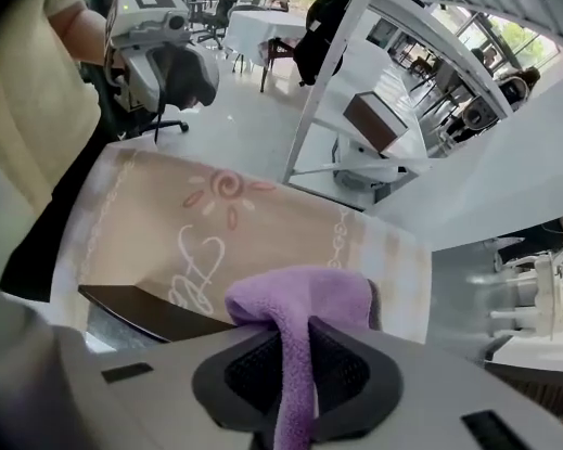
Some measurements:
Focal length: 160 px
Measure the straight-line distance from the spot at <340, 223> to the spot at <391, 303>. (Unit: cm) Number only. 13.9
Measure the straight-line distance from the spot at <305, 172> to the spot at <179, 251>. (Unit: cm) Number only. 65.2
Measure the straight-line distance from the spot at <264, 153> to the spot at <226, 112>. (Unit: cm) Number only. 55.4
